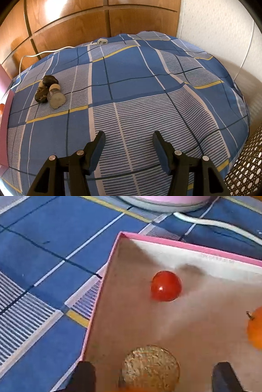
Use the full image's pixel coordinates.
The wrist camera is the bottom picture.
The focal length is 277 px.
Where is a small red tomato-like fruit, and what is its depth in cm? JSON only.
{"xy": [166, 286], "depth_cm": 22.3}
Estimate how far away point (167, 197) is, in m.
0.323
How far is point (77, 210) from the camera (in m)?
0.315
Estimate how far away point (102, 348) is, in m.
0.192
